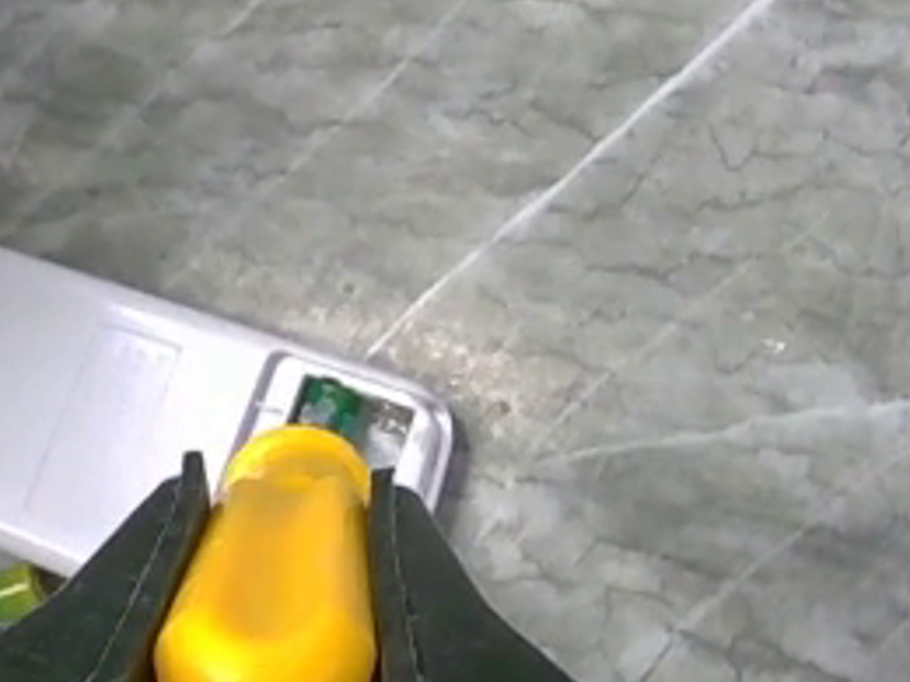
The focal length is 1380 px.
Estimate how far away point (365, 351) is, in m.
0.260
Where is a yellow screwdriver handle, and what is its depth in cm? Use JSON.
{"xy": [267, 631], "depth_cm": 10.4}
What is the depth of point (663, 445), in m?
0.240
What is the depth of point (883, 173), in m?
0.241
